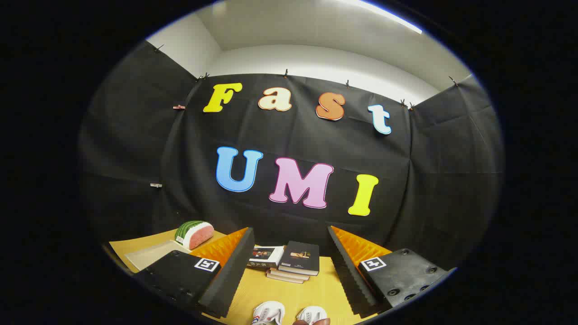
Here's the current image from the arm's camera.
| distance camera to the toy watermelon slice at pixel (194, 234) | 54 cm |
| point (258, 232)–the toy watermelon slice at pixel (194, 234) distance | 41 cm |
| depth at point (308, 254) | 55 cm |
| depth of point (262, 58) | 104 cm |
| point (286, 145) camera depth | 91 cm |
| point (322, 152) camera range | 90 cm |
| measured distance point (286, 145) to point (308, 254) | 71 cm |
